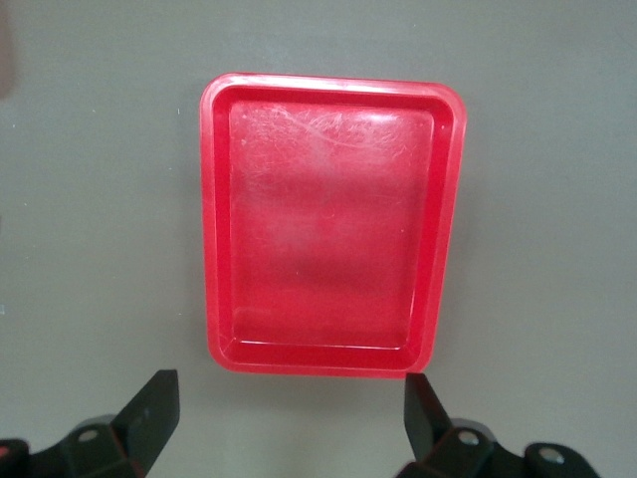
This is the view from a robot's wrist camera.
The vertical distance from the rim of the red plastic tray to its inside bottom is 2.9 cm.
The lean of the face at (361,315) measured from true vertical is 90 degrees.
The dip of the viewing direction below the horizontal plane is 74 degrees.
